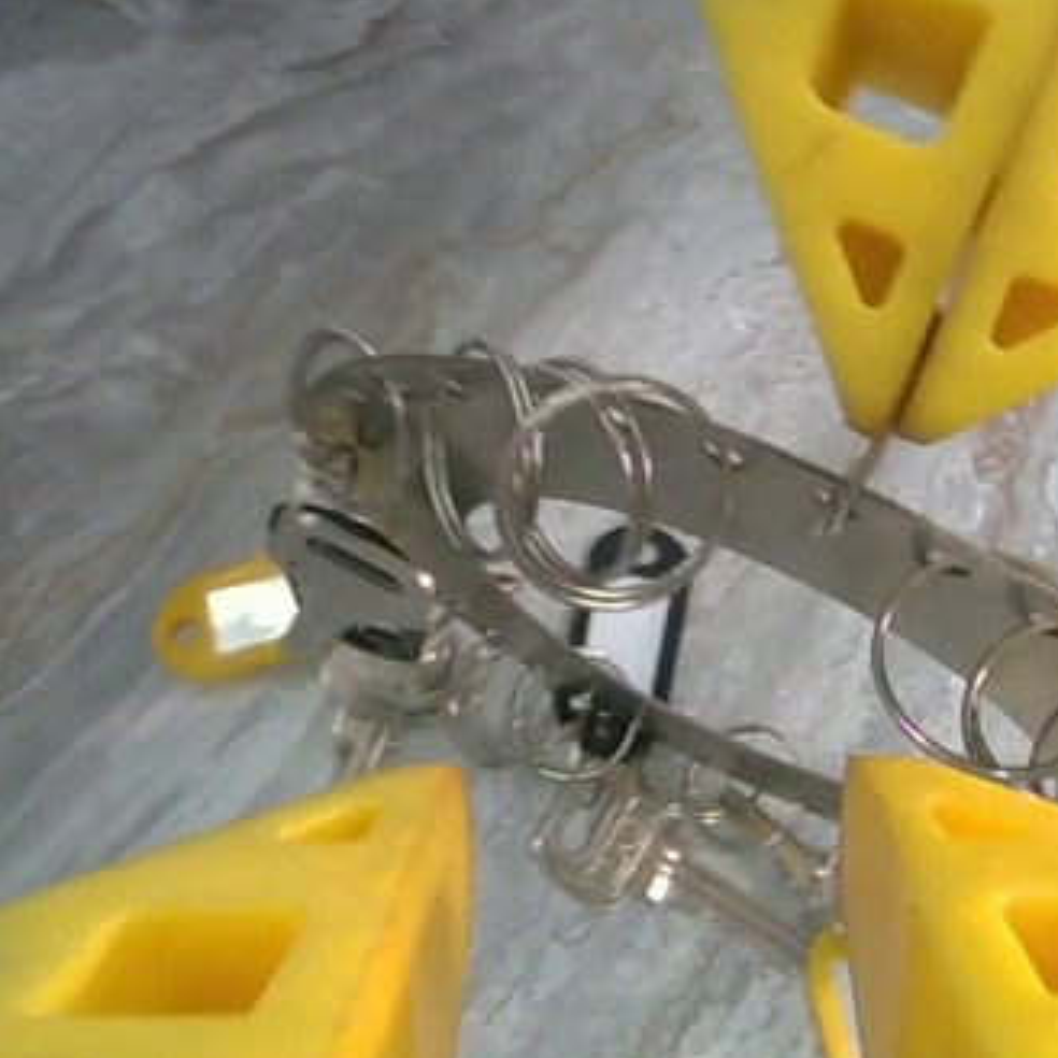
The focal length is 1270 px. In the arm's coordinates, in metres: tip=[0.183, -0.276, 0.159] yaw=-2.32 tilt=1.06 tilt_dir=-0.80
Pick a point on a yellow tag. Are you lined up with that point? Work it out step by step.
Yellow tag: at (224, 614)
Going straight down, the gripper lands at: (570, 1055)
Offset right in the picture: about -0.070 m
Offset up in the picture: about 0.073 m
Picture right, in the arm's axes = (cos(yaw), sin(yaw)) = (cos(-2.32), sin(-2.32)) = (-0.681, -0.732)
Picture up, in the arm's axes = (-sin(yaw), cos(yaw)) = (0.732, -0.681)
Move = offset right * picture right + offset up * picture up = -0.070 * (-0.681, -0.732) + 0.073 * (0.732, -0.681) = (0.101, 0.002) m
Target = tip + move = (0.183, -0.276) + (0.101, 0.002) = (0.284, -0.274) m
Distance to move = sqrt(0.101^2 + 0.002^2) = 0.101 m
Lined up (within 0.02 m)? 0.101 >= 0.02, so no
